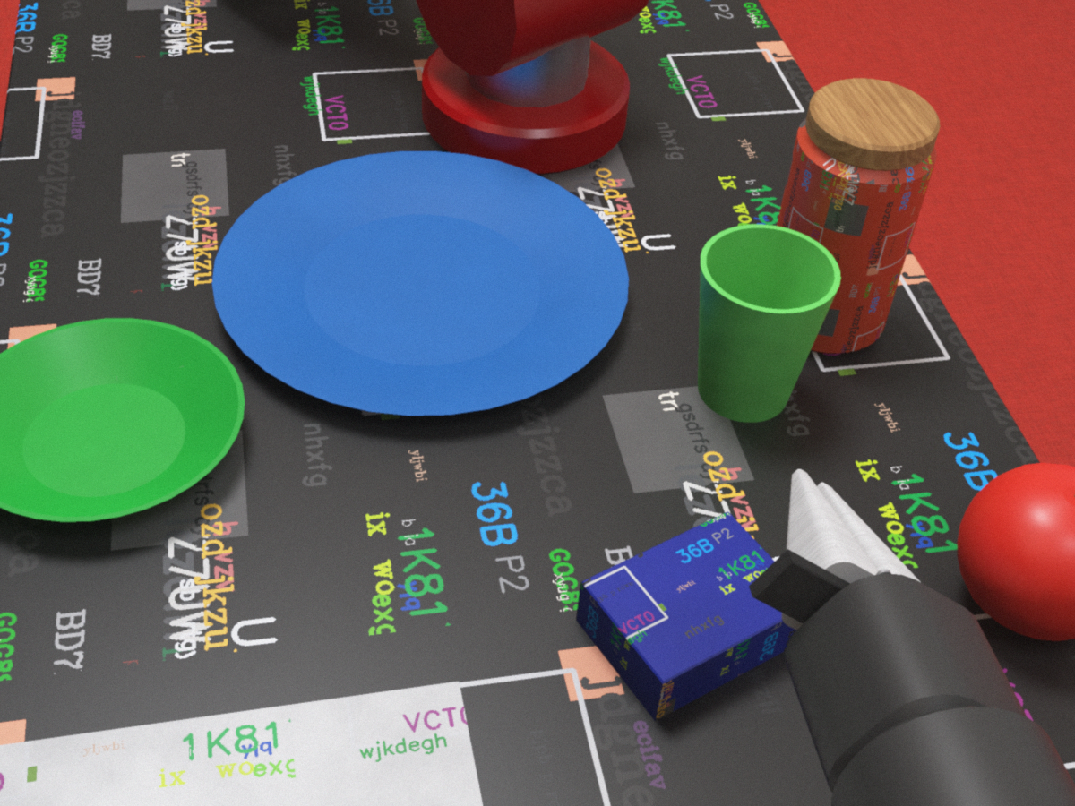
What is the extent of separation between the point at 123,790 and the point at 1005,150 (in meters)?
1.80

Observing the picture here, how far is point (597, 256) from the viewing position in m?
0.82

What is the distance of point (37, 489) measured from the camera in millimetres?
677

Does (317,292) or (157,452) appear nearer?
(157,452)

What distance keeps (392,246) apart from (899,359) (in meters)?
0.31

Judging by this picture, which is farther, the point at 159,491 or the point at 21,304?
the point at 21,304

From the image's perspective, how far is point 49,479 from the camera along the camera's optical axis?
2.249 feet

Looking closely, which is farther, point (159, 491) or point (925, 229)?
point (925, 229)

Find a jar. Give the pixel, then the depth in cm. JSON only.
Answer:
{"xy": [861, 196], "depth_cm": 70.8}

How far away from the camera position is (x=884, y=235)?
2.385 feet

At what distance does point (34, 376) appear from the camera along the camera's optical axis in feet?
2.38

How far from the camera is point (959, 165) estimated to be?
6.620 feet

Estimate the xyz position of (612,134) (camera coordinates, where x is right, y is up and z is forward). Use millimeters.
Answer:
(49, 177, 910)

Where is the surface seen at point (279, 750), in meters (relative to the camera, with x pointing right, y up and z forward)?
(-0.110, -0.148, 0.590)

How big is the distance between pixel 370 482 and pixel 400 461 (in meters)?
0.02

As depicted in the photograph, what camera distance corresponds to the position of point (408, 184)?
867 millimetres

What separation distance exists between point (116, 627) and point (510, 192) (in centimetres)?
37.5

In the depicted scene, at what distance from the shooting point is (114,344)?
2.431 ft
